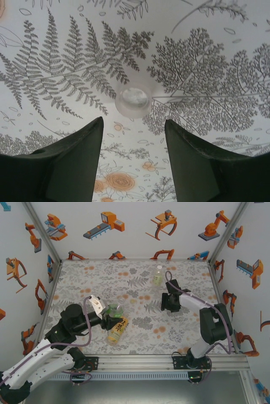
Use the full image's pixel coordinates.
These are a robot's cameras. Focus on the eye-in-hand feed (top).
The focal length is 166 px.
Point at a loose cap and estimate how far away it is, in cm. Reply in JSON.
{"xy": [133, 99], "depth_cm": 15.8}
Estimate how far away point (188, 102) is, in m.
0.15
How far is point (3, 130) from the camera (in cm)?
20.0
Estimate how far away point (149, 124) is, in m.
0.17
